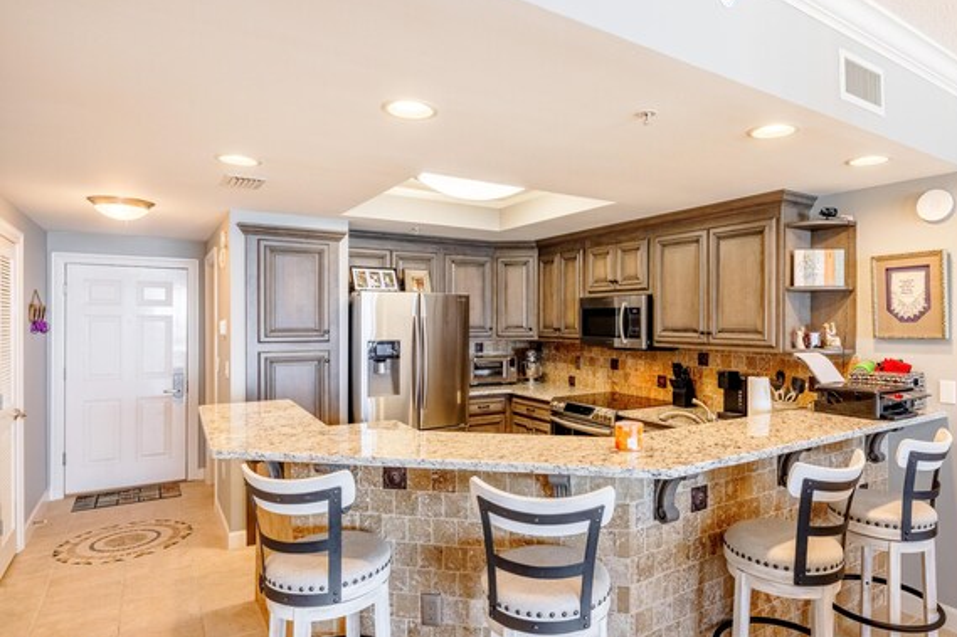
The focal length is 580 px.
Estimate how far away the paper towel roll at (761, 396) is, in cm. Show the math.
Edge pixels: (759, 375), (760, 414)
Real span ≈ 20.9 cm
Span in pixels = sqrt((760 - 759)^2 + (414 - 375)^2) = 39 px
Distance = focal length * real span / span in pixels = 580 * 20.9 / 39 = 310.8 cm
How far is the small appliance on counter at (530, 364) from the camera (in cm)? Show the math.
Edge pixels: (529, 348), (533, 383)
Real span ≈ 34.5 cm
Span in pixels = sqrt((533 - 529)^2 + (383 - 348)^2) = 35 px
Distance = focal length * real span / span in pixels = 580 * 34.5 / 35 = 571.7 cm
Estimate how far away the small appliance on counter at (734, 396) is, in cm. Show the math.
Edge pixels: (731, 370), (732, 417)
Real span ≈ 31.8 cm
Span in pixels = sqrt((732 - 731)^2 + (417 - 370)^2) = 47 px
Distance = focal length * real span / span in pixels = 580 * 31.8 / 47 = 392.4 cm
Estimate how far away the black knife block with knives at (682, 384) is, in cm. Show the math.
Edge pixels: (680, 362), (684, 408)
Real span ≈ 33.2 cm
Span in pixels = sqrt((684 - 680)^2 + (408 - 362)^2) = 46 px
Distance = focal length * real span / span in pixels = 580 * 33.2 / 46 = 418.6 cm
